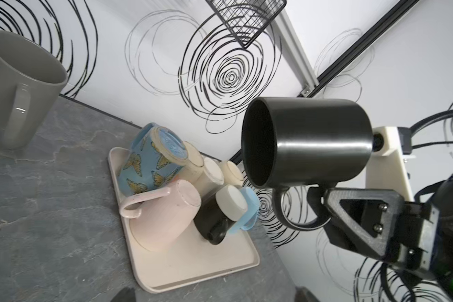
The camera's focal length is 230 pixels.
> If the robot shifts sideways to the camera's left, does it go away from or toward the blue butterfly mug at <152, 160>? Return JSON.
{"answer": "toward"}
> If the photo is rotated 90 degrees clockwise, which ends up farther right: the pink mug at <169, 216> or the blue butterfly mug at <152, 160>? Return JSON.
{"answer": "the blue butterfly mug"}
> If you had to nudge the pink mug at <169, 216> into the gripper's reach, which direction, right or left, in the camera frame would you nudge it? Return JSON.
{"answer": "right"}
